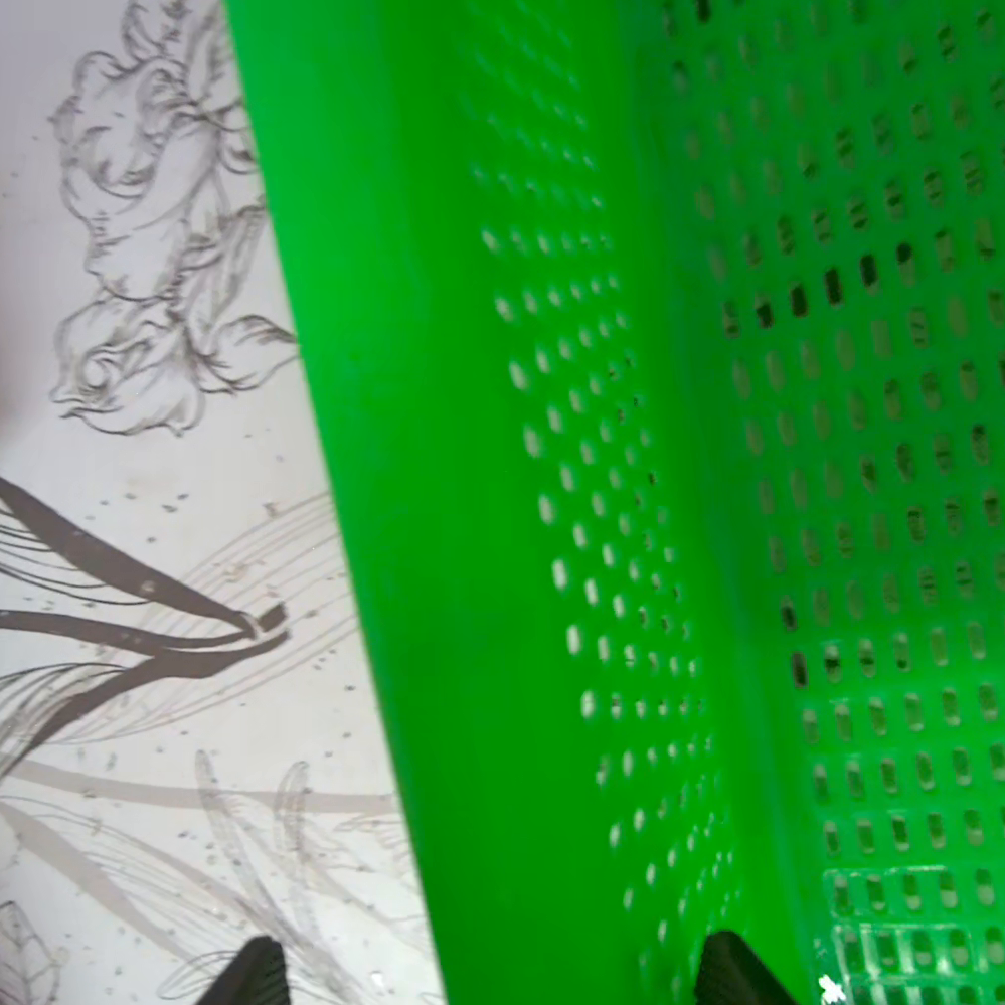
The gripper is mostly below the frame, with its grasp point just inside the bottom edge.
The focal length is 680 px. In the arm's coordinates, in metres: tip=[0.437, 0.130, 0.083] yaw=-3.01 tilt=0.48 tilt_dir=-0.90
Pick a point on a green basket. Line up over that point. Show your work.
Green basket: pixel (890, 365)
Going straight down, the gripper lands at: (491, 978)
Offset right in the picture ≈ 0.064 m
Offset up in the picture ≈ 0.090 m
Picture right, in the arm's axes = (cos(yaw), sin(yaw)) = (cos(-3.01), sin(-3.01)) = (-0.991, -0.131)
Picture up, in the arm's axes = (-sin(yaw), cos(yaw)) = (0.131, -0.991)
Move = offset right × picture right + offset up × picture up = 0.064 × (-0.991, -0.131) + 0.090 × (0.131, -0.991) = (-0.052, -0.098) m
Goal = tip + move = (0.437, 0.130) + (-0.052, -0.098) = (0.385, 0.032) m
Distance to move = √((-0.052)² + (-0.098)²) = 0.111 m
Lined up to begin with (within 0.02 m)? 0.111 ≥ 0.02, so no
